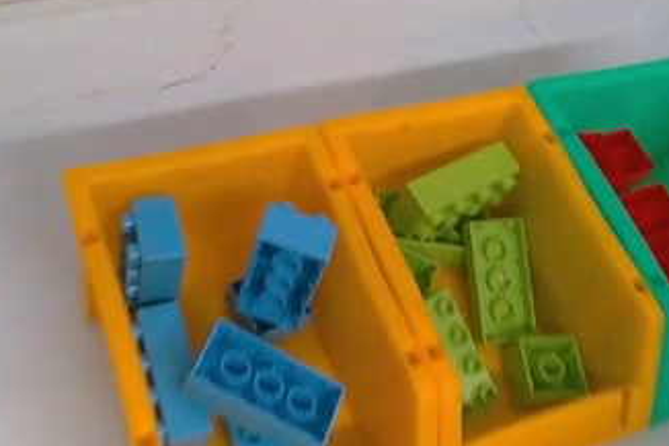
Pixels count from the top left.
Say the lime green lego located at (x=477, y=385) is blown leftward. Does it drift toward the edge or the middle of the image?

the middle

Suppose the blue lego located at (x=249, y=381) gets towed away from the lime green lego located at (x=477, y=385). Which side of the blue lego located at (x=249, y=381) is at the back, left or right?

right

